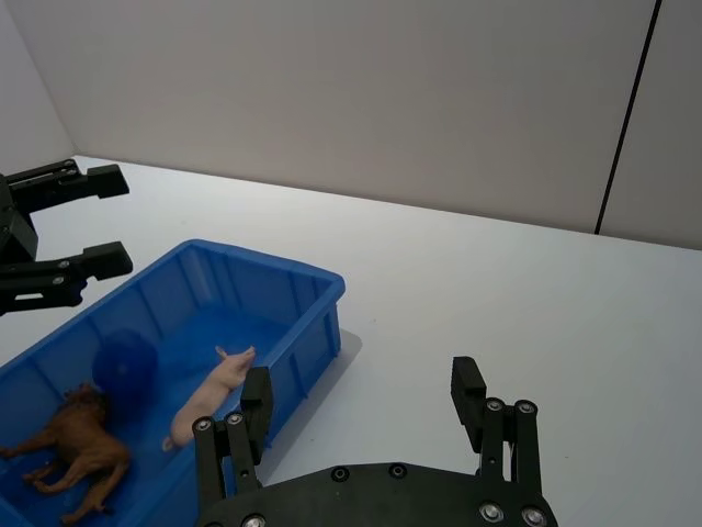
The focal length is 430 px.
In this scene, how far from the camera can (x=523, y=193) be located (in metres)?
0.502

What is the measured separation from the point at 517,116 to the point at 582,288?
192 millimetres

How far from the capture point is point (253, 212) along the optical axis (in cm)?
60.2

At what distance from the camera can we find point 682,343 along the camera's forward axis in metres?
0.349

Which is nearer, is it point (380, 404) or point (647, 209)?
point (380, 404)

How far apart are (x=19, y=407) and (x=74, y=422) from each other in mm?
42

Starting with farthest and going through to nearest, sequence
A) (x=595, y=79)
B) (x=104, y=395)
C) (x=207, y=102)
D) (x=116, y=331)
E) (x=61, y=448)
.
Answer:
(x=207, y=102)
(x=595, y=79)
(x=116, y=331)
(x=104, y=395)
(x=61, y=448)

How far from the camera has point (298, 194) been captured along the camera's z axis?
0.629 m

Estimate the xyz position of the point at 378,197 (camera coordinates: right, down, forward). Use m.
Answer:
(0.042, -0.093, 0.598)

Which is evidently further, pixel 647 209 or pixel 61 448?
pixel 647 209

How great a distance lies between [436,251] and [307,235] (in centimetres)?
16.1

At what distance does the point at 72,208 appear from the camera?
0.672 m

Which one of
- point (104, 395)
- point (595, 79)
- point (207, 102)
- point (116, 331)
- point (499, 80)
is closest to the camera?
point (104, 395)

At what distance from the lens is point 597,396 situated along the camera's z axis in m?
0.317

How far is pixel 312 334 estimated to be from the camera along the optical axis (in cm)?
32.3

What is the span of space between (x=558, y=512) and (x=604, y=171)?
13.43 inches

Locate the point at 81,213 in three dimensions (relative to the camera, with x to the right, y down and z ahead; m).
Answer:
(-0.408, -0.077, 0.656)

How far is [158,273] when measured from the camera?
38.6cm

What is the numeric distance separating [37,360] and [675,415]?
0.453m

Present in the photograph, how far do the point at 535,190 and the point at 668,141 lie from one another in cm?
12.9

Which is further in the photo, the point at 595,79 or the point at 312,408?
the point at 595,79

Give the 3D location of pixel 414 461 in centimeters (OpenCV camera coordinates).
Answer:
(4.4, 13.4, 29.1)

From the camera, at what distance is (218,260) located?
401 mm
